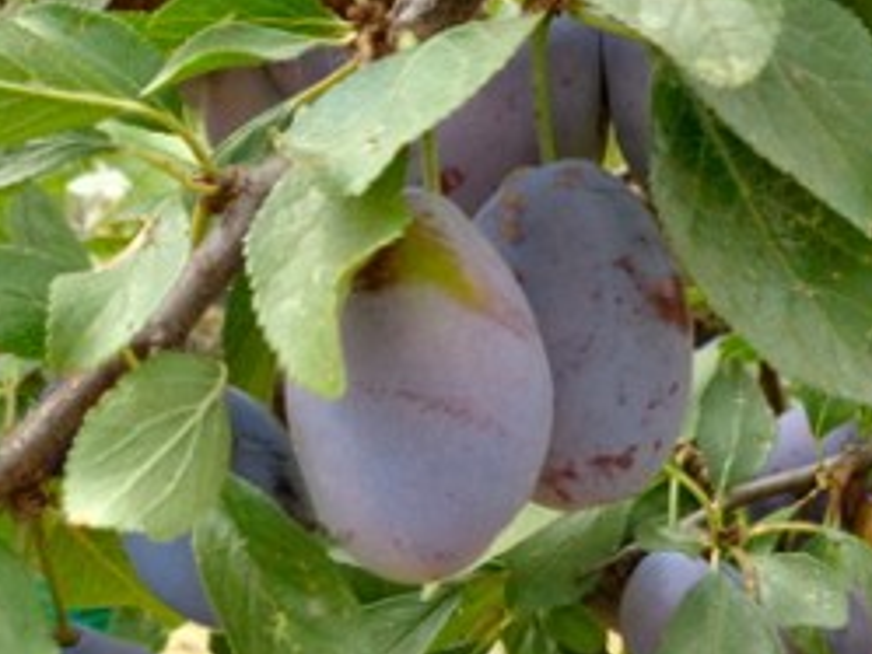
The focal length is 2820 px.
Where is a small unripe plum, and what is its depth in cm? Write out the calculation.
Position in the image: (428, 403)
Edges: (400, 578), (457, 208)
Span in pixels = √((457 − 400)² + (578 − 208)²) = 374 px
True span ≈ 5.0 cm
Distance = focal length × true span ÷ span in pixels = 2820 × 5.0 ÷ 374 = 37.7 cm
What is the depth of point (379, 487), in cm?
38.0
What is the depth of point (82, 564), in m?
0.50
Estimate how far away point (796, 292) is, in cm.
38.8
